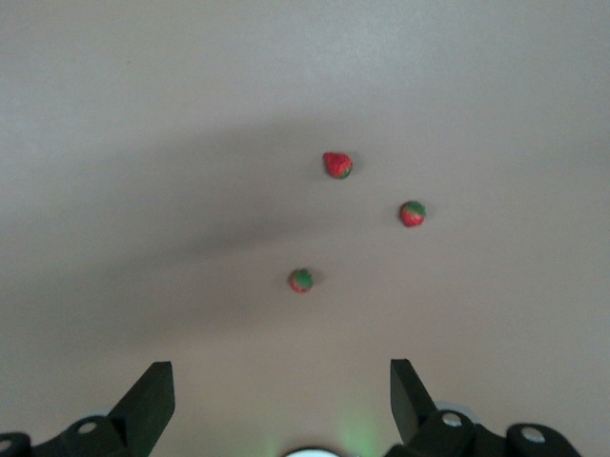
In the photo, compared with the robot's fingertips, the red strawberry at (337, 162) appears higher.
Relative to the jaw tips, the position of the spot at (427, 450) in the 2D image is lower.
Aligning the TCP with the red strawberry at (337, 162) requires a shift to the right.
